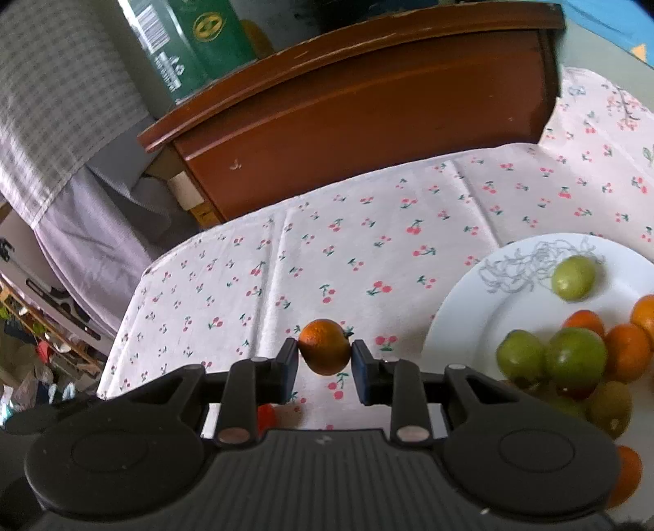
Looking at pixel (292,407) and the small round orange mandarin at (325,346), the camera sits closer to the small round orange mandarin at (325,346).
Of pixel (233,43) and pixel (121,297), the shallower in depth is pixel (233,43).
The picture puts pixel (419,51) at a depth of 8.7 inches.
Out of pixel (328,157) and pixel (550,375), the one further from the camera is pixel (328,157).
